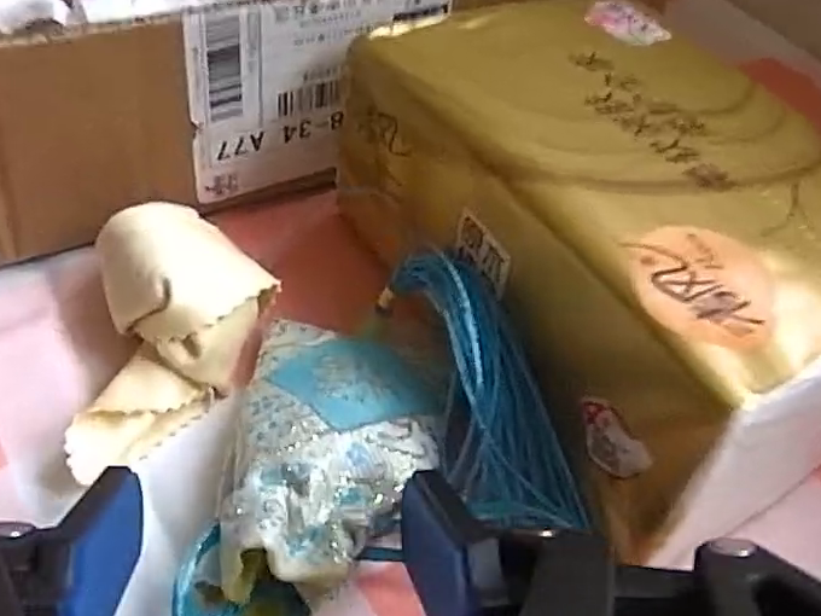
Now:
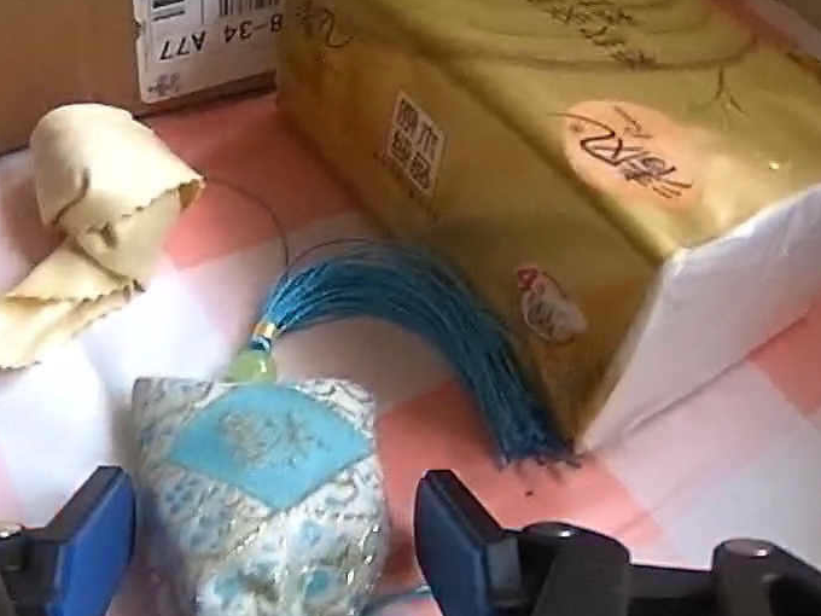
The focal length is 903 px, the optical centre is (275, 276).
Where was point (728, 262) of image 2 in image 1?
[799, 403]
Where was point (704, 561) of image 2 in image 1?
out of view
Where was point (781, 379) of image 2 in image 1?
out of view
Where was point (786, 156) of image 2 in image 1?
out of view
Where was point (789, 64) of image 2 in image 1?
out of view
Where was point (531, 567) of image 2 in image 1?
on the gripper
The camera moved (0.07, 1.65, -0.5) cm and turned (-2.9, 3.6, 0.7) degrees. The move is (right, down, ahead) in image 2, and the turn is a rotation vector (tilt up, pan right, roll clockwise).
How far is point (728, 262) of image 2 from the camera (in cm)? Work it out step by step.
Same point in image 1: (799, 403)
Lens distortion: too large to triangulate
Estimated depth ≈ 15.2 cm
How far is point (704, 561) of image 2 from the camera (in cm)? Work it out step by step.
Same point in image 1: out of view, so can't triangulate
Estimated depth ≈ 16.5 cm
